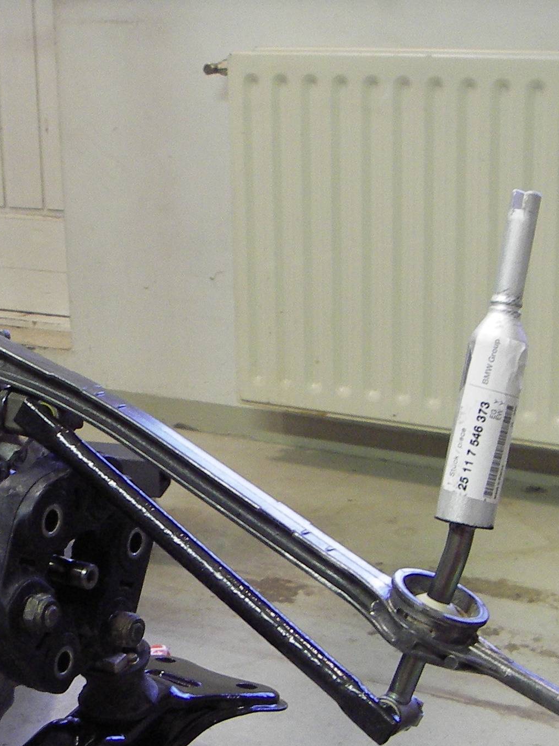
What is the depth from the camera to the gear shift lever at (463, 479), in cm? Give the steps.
Edges: (537, 193), (402, 705)
True span across the line of sight ≈ 24.1 cm
Span in pixels = √((537 − 402)² + (705 − 193)²) = 529 px
Focal length ≈ 1550 px
Distance from the camera = focal length × true span ÷ span in pixels = 1550 × 24.1 ÷ 529 = 70.6 cm
